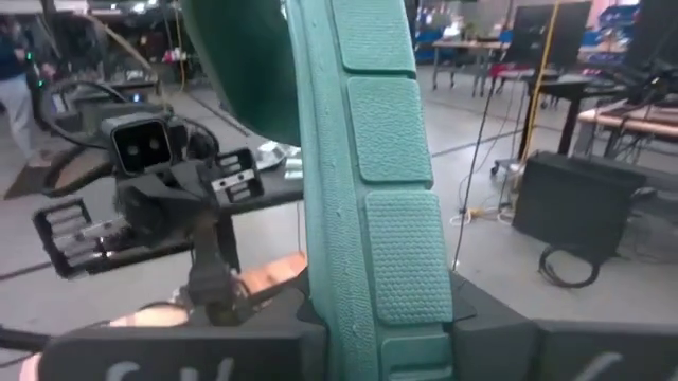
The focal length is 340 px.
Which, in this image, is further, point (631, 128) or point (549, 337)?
point (631, 128)

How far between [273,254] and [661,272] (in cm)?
249.7

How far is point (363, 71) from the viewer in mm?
76

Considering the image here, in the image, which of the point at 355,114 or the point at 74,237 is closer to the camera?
the point at 355,114

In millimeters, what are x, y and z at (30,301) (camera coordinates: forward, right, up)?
(2095, -1891, -674)

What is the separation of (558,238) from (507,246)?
1.050 ft

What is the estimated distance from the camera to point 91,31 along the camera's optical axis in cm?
369.9

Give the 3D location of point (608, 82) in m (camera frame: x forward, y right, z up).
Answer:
(2.258, 1.820, 0.737)

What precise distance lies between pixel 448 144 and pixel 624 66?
2118 mm

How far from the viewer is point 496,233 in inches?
100.49

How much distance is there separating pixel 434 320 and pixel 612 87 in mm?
2898

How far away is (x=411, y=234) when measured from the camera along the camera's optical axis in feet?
0.224

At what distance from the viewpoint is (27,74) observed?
3.728 meters

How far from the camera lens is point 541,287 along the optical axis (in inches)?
80.04

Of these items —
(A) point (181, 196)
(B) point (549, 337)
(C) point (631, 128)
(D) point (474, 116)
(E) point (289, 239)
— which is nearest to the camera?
(B) point (549, 337)

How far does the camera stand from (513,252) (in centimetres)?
234.0

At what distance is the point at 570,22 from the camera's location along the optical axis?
91.46 inches

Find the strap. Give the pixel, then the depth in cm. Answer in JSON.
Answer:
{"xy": [397, 302], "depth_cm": 6.4}
